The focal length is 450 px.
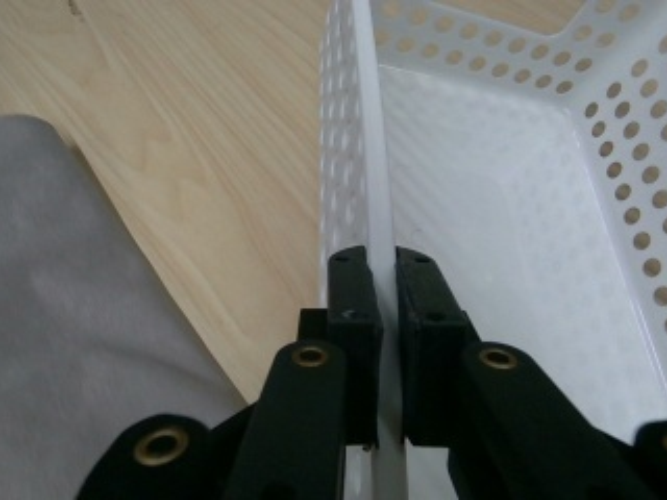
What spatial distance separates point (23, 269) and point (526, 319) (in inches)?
8.50

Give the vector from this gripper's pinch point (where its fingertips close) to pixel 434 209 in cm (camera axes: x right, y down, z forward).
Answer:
(4.1, -2.7, 11.2)

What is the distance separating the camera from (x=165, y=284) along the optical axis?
0.213 metres

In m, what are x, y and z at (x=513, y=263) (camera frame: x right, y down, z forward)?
(0.087, 0.007, 0.220)

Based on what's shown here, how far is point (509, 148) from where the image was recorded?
10.01 inches

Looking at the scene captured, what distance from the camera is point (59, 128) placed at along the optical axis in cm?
25.8

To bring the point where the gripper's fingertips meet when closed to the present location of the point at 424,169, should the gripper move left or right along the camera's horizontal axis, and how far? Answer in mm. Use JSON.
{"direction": "right", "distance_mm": 38}

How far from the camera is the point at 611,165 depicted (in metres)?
0.248

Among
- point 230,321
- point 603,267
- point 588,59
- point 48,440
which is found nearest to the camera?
point 48,440

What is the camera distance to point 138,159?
0.813 ft

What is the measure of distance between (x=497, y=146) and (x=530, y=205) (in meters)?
0.039

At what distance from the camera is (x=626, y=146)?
0.791 ft

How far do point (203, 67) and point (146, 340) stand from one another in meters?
0.180

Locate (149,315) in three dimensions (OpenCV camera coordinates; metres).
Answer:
(-0.078, 0.028, 0.192)

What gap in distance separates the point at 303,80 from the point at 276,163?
6.6cm

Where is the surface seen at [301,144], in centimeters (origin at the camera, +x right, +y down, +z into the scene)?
(-1.8, -5.9, 25.5)

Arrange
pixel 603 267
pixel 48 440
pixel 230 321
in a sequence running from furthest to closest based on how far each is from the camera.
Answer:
pixel 603 267 → pixel 230 321 → pixel 48 440

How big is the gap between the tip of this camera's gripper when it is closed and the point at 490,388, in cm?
5.3

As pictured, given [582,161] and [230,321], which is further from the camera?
[582,161]

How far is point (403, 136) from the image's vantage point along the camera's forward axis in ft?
0.795

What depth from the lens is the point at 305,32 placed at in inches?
11.79

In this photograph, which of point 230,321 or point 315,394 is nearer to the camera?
point 315,394

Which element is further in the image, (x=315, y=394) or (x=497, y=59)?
(x=497, y=59)

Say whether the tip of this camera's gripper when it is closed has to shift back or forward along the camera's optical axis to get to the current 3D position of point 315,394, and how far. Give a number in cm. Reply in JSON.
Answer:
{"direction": "back", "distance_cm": 5.1}

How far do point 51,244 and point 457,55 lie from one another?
22.9 centimetres

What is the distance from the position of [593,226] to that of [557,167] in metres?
0.039

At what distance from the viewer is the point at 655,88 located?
22.9 cm
